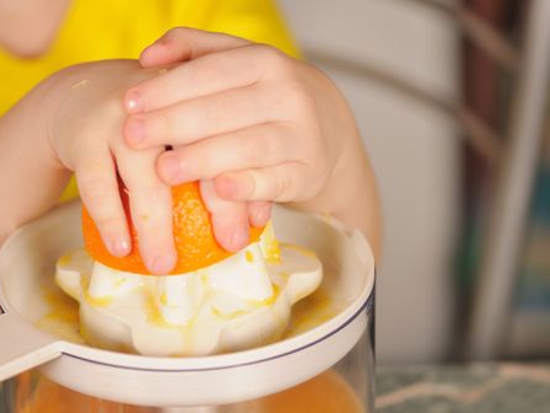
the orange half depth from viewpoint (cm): 63.1
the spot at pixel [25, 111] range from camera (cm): 73.9
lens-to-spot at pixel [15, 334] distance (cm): 60.9
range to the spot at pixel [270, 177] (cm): 65.6
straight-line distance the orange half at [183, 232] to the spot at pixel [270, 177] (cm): 4.9
